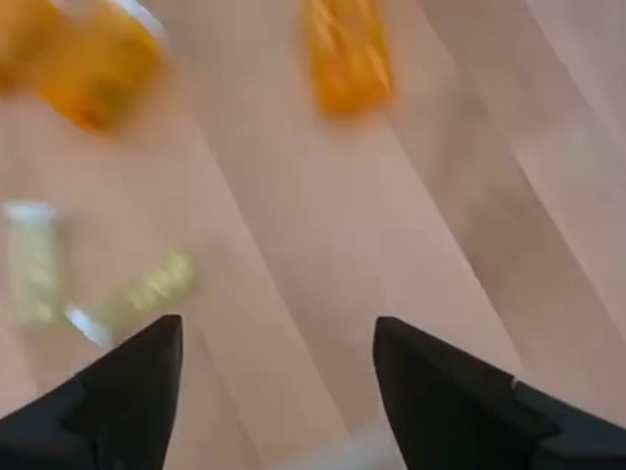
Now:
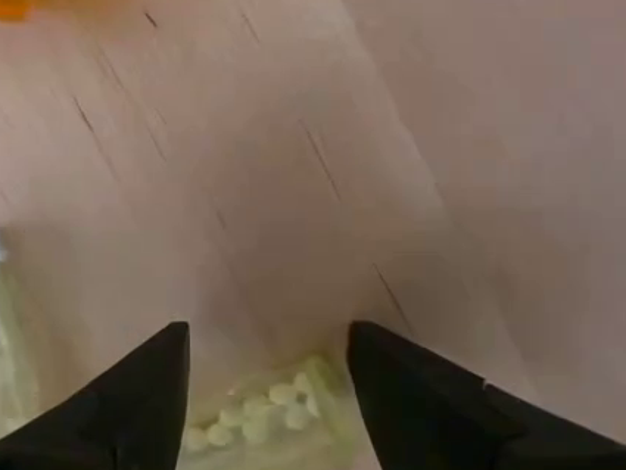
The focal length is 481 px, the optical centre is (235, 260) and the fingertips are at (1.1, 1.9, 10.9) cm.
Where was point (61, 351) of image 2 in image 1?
[74, 277]
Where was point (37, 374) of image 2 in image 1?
[58, 287]
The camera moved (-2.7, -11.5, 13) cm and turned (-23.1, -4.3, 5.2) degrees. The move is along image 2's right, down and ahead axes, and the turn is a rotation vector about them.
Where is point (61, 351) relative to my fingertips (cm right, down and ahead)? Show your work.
Match in image 1: (74, 277)
Lens distortion: small
Without the rotation = (74, 277) rotated by (23.1, 4.3, -5.2) degrees = (98, 91)
Disparity in y = 91 - 351 = -260 px
Pixels from centre = 91 - 260 = -169 px
Depth = (focal length * move down - pixels from centre * move ahead) / disparity = (481 * (-11.5) - (-169) * 13) / (-260) = (-5531.5 - (-2197)) / (-260) = -3334.5 / (-260) = 12.8 cm
Right of the camera = (x - centre x) * depth / focal length = (61 - 235) * 12.8 / 481 = -4.6 cm
Down from the camera = (y - centre y) * depth / focal length = (351 - 260) * 12.8 / 481 = 2.4 cm
From the fingertips = (right, down, depth) - fingertips = (-4.6, 2.4, 12.8) - (1.1, 1.9, 10.9) = (-5.7, 0.5, 1.9) cm
Is that point where the fingertips would close? no
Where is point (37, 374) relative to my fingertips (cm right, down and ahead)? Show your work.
Match in image 1: (58, 287)
Lens distortion: small
Without the rotation = (58, 287) rotated by (23.1, 4.3, -5.2) degrees = (84, 103)
Disparity in y = 103 - 374 = -271 px
Pixels from centre = 103 - 260 = -157 px
Depth = (focal length * move down - pixels from centre * move ahead) / disparity = (481 * (-11.5) - (-157) * 13) / (-271) = (-5531.5 - (-2041)) / (-271) = -3490.5 / (-271) = 12.9 cm
Right of the camera = (x - centre x) * depth / focal length = (37 - 235) * 12.9 / 481 = -5.3 cm
Down from the camera = (y - centre y) * depth / focal length = (374 - 260) * 12.9 / 481 = 3.1 cm
From the fingertips = (right, down, depth) - fingertips = (-5.3, 3.1, 12.9) - (1.1, 1.9, 10.9) = (-6.4, 1.2, 2.0) cm
Is that point where the fingertips would close? no
